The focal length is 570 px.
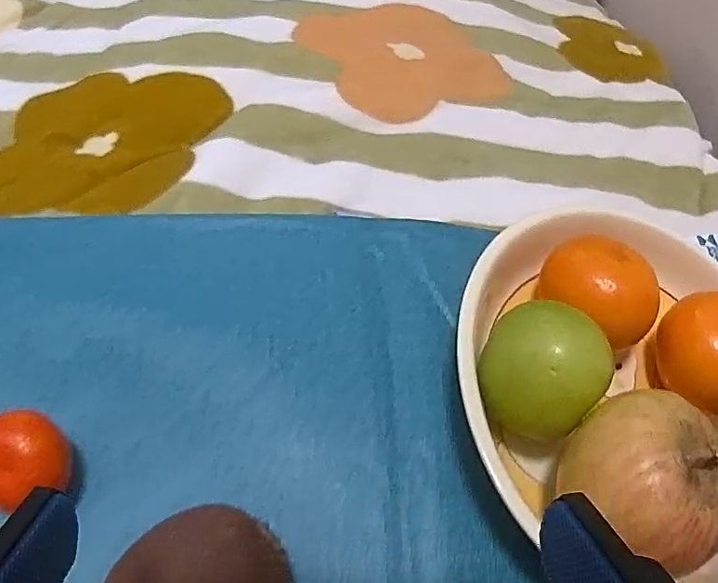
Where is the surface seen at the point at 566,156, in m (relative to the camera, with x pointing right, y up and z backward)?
(0.250, 0.165, -0.646)

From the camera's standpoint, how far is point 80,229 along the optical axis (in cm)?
25.8

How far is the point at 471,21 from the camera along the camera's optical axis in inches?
31.21

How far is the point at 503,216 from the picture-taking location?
22.72 inches

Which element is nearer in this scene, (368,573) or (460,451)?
(368,573)

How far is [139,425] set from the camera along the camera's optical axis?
20.7cm

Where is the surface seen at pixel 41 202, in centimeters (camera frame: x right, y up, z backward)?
(-30.6, 9.2, -49.0)

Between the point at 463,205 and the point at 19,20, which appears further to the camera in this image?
the point at 19,20

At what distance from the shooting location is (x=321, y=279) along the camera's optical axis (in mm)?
262

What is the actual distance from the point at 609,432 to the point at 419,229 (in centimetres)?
14.9

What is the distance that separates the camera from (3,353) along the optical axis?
21.2cm

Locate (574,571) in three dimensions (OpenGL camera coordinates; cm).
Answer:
(4.1, -5.1, -9.2)

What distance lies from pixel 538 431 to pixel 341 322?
0.097 metres

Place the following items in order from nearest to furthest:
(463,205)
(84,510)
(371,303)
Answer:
(84,510) < (371,303) < (463,205)

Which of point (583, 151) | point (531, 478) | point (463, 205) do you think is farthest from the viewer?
point (583, 151)

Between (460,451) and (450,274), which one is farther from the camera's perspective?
(450,274)

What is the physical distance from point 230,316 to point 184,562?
116 mm

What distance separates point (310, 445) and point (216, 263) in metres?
0.097

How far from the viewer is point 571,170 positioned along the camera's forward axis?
0.633 metres

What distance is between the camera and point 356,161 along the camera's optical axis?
1.947 ft

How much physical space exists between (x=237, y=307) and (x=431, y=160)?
0.420 metres

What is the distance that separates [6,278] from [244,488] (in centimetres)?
15.2

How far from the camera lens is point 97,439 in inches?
7.89
